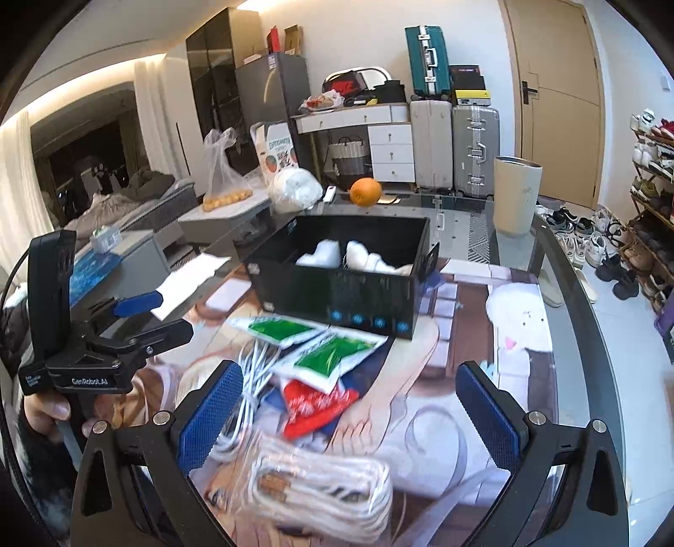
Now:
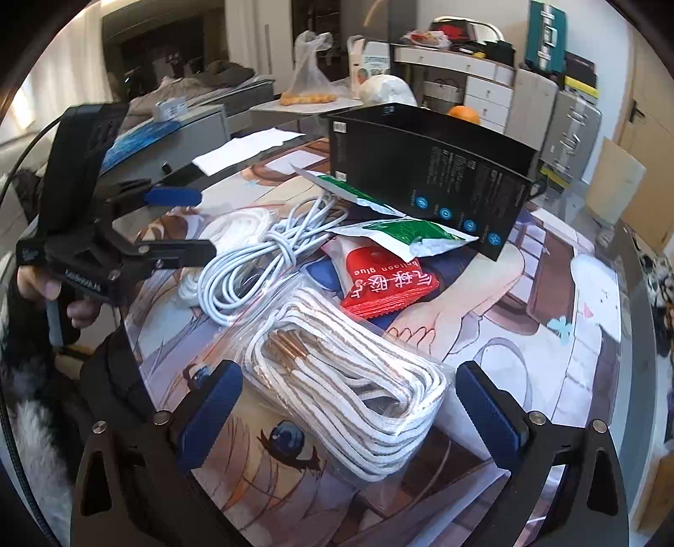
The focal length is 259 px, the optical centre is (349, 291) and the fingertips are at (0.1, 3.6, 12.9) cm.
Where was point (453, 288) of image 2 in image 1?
[379, 380]
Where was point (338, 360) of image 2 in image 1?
[310, 481]
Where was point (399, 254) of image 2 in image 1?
[320, 387]
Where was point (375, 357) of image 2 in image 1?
[335, 471]
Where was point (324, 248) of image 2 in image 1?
[271, 381]
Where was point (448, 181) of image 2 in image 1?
[350, 296]
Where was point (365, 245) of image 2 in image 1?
[296, 380]
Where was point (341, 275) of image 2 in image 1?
[287, 403]
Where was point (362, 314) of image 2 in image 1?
[311, 428]
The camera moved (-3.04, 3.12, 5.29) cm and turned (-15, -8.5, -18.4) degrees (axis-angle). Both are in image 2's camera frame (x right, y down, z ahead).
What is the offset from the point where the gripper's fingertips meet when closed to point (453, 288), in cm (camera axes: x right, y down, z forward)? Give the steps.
In image 1: (379, 380)
Lens distortion: too large to triangulate
Depth by eye ≈ 16.4 cm
Right of the camera ≈ 7.0 cm
Down from the camera ≈ -0.2 cm
From the fingertips = (right, down, depth) - fingertips = (7.0, -0.2, 16.4) - (0.1, 3.6, 12.9) = (6.9, -3.8, 3.5) cm
If I closed now, would that point be between the fingertips? no
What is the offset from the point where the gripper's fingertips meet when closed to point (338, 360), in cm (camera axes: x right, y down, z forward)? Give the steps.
In image 1: (310, 481)
Lens distortion: too large to triangulate
Depth by eye ≈ 11.2 cm
Right of the camera = (x - centre x) × depth / focal length = (338 - 349) × 11.2 / 259 = -0.5 cm
Down from the camera = (y - centre y) × depth / focal length = (360 - 291) × 11.2 / 259 = 3.0 cm
From the fingertips = (right, down, depth) - fingertips = (-0.5, 3.0, 11.2) - (0.1, 3.6, 12.9) = (-0.6, -0.6, -1.7) cm
If I closed now, would that point be between the fingertips? yes
